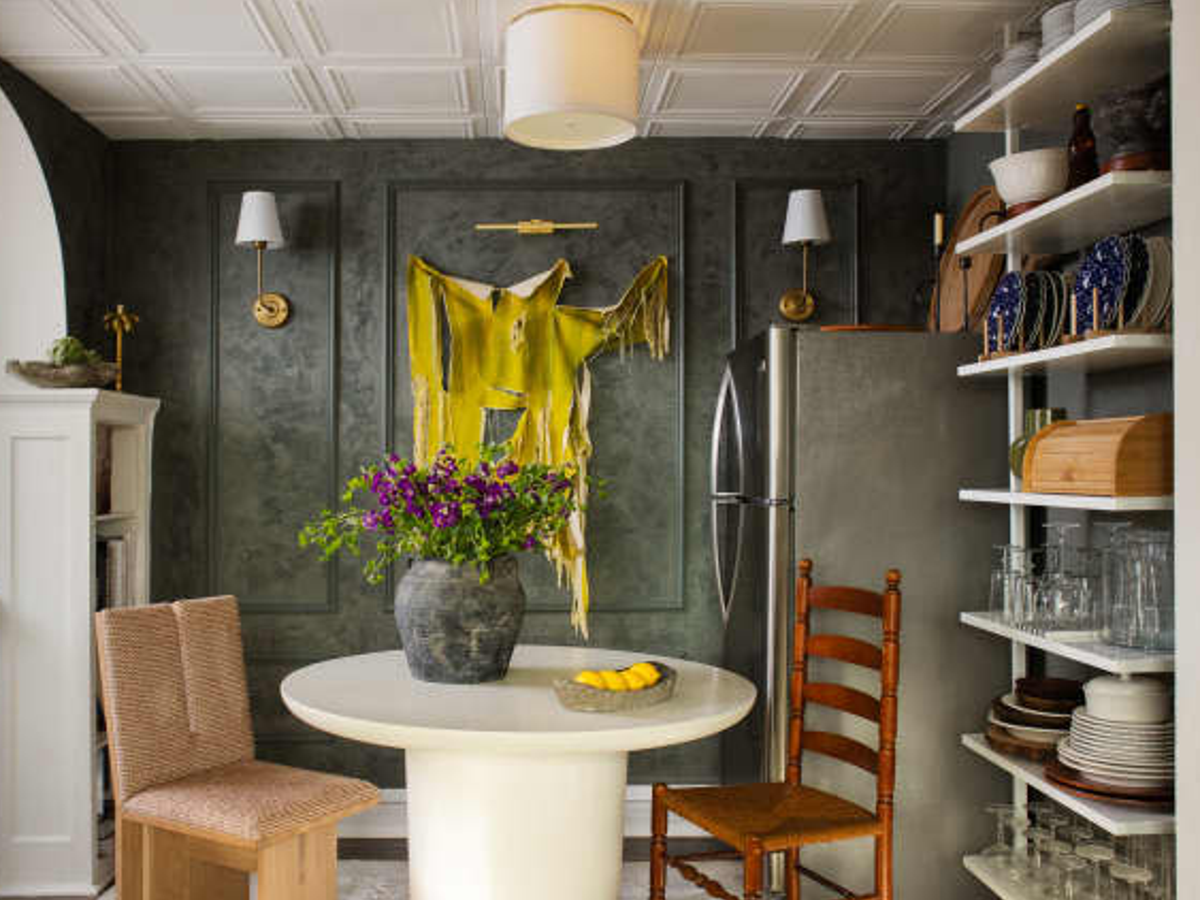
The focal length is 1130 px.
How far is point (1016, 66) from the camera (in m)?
2.802
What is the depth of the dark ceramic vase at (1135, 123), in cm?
234.4
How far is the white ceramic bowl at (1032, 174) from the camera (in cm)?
268.2
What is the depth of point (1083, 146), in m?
2.576
